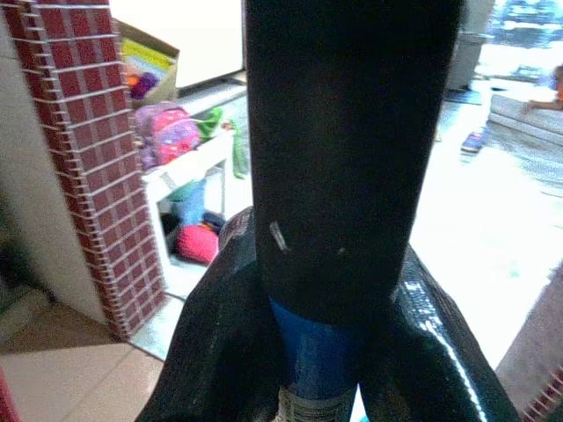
Q1. Tell me how far into the scene pixel column 302, row 338 sits, measured from the camera.
A1. 6.2 cm

Q2. Does pixel column 323, row 391 lie farther from the camera than pixel column 83, row 89?
A2. No

Q3. distance camera pixel column 36, row 69
A3. 63.0 cm

Q4. distance from camera to pixel column 186, row 312?
A4. 6.1 cm

